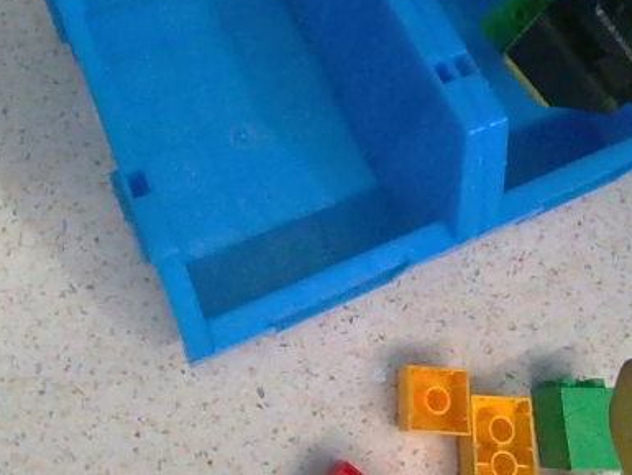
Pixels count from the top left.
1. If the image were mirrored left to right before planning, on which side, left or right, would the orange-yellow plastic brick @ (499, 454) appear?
Left.
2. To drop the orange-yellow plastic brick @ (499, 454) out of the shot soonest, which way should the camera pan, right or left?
Left.
